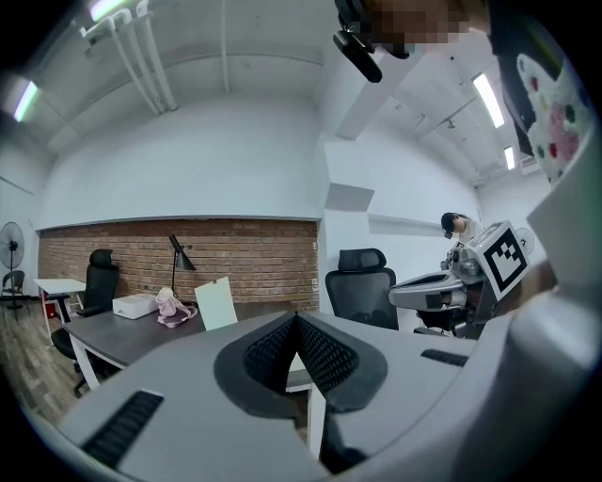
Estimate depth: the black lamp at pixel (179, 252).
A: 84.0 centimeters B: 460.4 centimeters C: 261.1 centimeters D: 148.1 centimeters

A

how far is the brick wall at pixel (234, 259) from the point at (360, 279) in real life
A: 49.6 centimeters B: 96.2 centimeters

B

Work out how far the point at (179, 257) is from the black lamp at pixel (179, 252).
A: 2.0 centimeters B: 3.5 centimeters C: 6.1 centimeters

B

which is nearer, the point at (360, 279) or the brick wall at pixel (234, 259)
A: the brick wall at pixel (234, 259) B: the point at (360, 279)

B

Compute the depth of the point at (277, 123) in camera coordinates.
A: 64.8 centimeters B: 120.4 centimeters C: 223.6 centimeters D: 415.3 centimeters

B

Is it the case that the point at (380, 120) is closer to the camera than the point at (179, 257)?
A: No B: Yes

A

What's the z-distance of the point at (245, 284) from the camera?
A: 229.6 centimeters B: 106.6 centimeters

B

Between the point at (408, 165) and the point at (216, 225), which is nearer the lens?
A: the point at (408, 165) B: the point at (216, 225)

B

